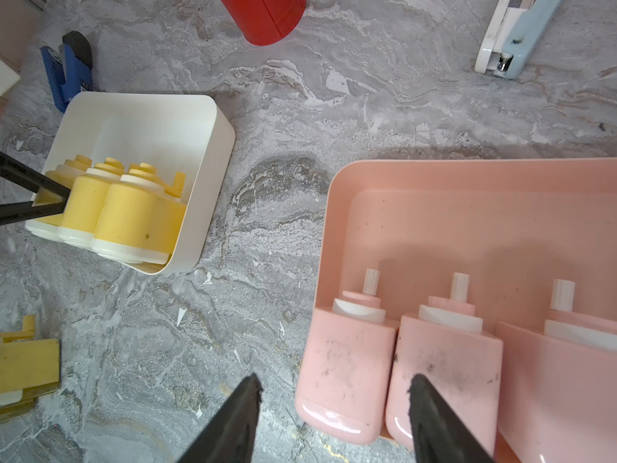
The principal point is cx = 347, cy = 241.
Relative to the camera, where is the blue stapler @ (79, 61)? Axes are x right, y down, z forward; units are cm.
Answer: (-40.5, -26.1, 42.6)
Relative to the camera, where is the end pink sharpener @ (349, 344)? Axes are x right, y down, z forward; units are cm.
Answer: (0.8, 5.8, 15.7)
